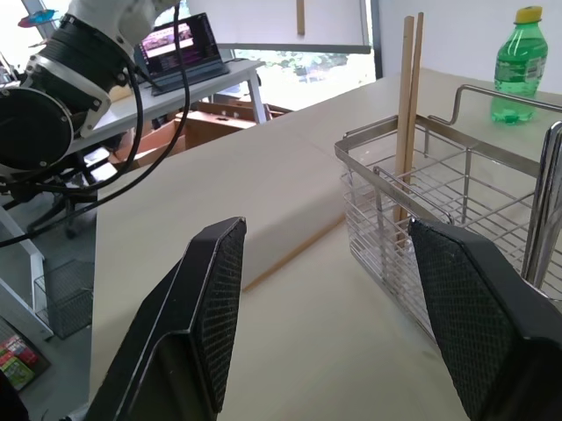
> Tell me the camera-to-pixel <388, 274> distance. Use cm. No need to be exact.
33
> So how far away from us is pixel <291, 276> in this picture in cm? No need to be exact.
39
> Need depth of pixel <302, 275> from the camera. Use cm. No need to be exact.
39
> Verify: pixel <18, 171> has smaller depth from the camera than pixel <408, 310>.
yep
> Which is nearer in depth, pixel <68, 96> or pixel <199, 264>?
pixel <199, 264>
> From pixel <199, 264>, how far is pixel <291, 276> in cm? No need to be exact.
33
